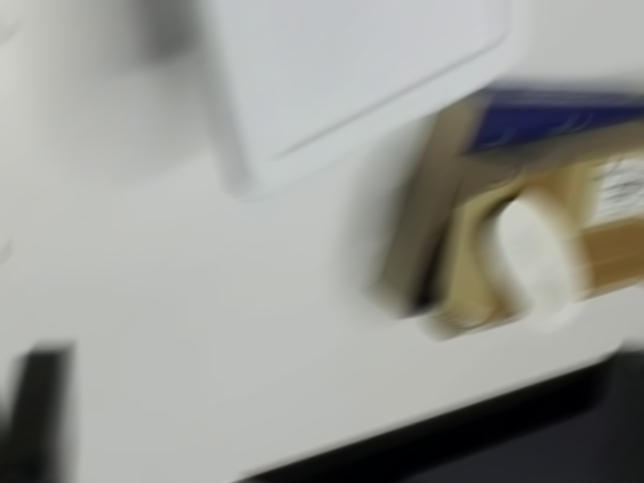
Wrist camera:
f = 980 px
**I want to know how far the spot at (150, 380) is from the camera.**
75.5 cm.

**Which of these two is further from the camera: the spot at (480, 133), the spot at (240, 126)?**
The spot at (480, 133).

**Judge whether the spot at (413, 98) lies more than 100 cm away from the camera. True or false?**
False.

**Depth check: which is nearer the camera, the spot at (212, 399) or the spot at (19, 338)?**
The spot at (19, 338).

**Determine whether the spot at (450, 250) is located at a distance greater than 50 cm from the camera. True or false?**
True.

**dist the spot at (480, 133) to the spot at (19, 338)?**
37.4 cm.

